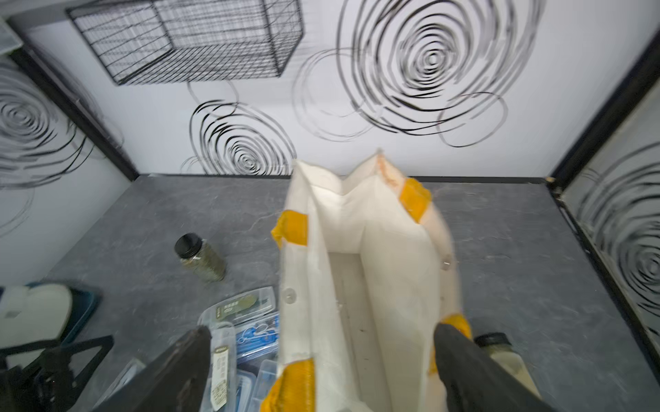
range to the bag located at (x=370, y=288): 0.391 metres
jaw tip to the black lid located at (x=189, y=243) distance: 0.381 metres
L/R of the bag located at (x=370, y=288) w.r.t. gripper: right
